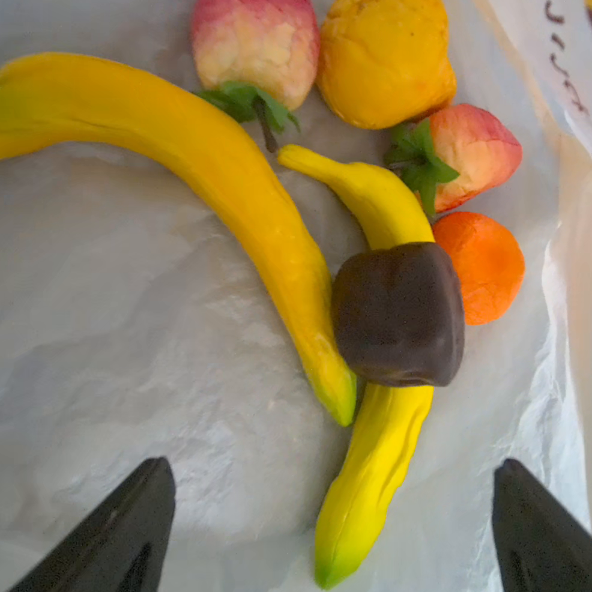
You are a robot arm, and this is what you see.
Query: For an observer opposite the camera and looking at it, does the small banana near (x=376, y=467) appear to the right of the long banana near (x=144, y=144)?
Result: no
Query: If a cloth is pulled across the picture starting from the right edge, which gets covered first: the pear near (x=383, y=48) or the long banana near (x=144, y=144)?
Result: the pear
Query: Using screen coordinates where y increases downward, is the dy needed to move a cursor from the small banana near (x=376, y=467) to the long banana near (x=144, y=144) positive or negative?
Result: negative
